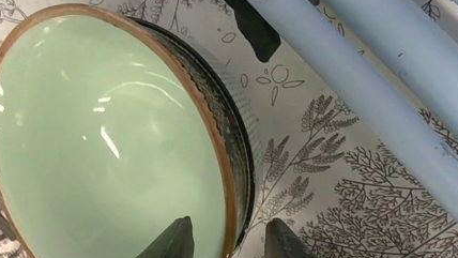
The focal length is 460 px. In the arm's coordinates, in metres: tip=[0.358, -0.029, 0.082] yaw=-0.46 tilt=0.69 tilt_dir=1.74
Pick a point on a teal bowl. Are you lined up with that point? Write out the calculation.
Teal bowl: at (120, 124)
Where the gripper would land if lowered vertically: (230, 226)
Offset right in the image ≈ -0.062 m
Offset up in the image ≈ 0.023 m
Image right, in the arm's axes = (cos(yaw), sin(yaw)) = (cos(-0.46), sin(-0.46)) = (0.896, -0.444)
Image up, in the arm's axes = (-sin(yaw), cos(yaw)) = (0.444, 0.896)
Move = offset right × image right + offset up × image up = -0.062 × (0.896, -0.444) + 0.023 × (0.444, 0.896) = (-0.045, 0.048) m
New position = tip + move = (0.358, -0.029) + (-0.045, 0.048) = (0.313, 0.019) m
Length of the move = √((-0.045)² + 0.048²) = 0.066 m
Lined up (within 0.02 m)? 0.066 ≥ 0.02, so no
